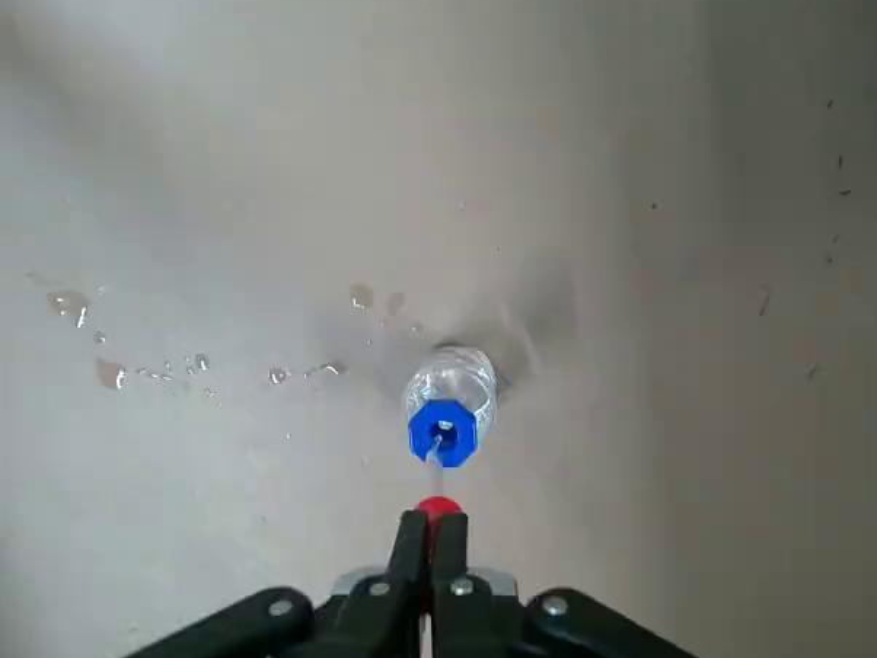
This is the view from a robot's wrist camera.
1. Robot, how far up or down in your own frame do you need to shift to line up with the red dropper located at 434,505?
Up 0.4 inches
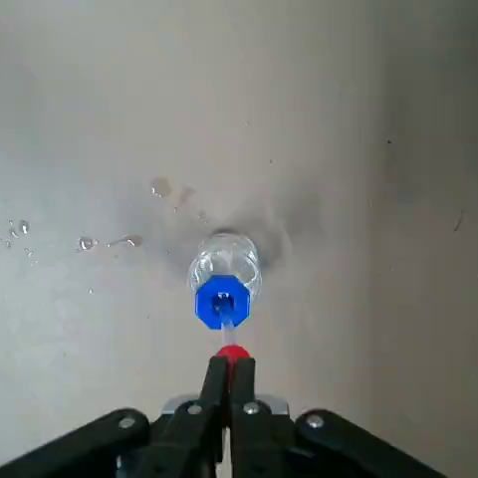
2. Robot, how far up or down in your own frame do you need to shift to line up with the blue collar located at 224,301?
Up 0.2 inches
